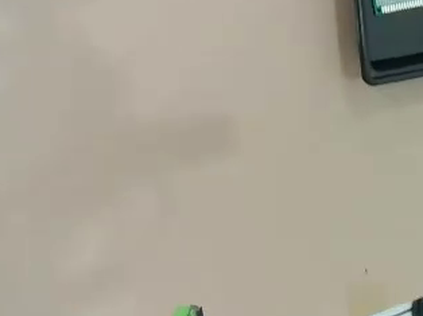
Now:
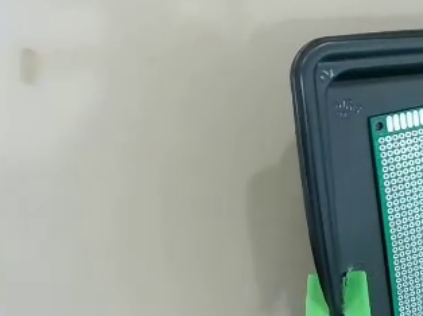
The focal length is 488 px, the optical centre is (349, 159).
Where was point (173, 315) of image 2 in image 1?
[87, 7]
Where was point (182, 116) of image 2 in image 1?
out of view
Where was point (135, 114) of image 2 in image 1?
out of view
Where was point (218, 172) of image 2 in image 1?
out of view
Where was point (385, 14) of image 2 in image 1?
out of view
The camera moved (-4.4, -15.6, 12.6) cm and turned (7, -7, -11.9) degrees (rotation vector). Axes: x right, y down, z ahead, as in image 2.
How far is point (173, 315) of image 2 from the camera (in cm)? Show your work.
In image 1: (87, 7)
Lens distortion: too large to triangulate
Estimated depth ≈ 18.1 cm
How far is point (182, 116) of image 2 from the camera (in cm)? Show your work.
In image 1: out of view, so can't triangulate
Estimated depth ≈ 16.6 cm
